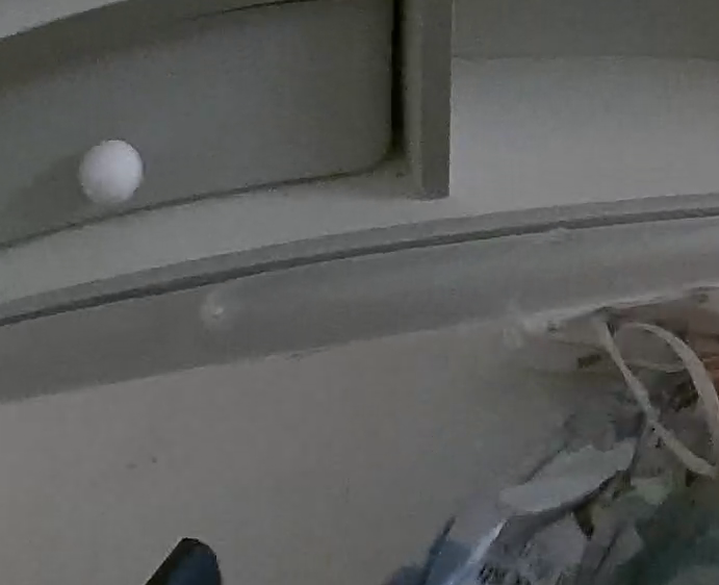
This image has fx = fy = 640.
| the point at column 645, row 579 depth from viewpoint (centimetres) | 12.1 |
| the white desk at column 155, row 480 distance to camera (centimetres) | 17.7 |
| the round knob at column 110, row 173/the point at column 670, row 355 closer to camera | point at column 670, row 355 |
| sensor-to-point at column 53, row 117 distance (centimetres) | 22.3 |
| the point at column 454, row 352 distance from viewpoint (centimetres) | 20.2 |
| the point at column 329, row 500 depth (from camera) (centimetres) | 16.8 |
| camera range to the point at column 554, row 313 (centimetres) | 21.2 |
| distance camera to the point at column 224, row 306 (centimetres) | 22.7 |
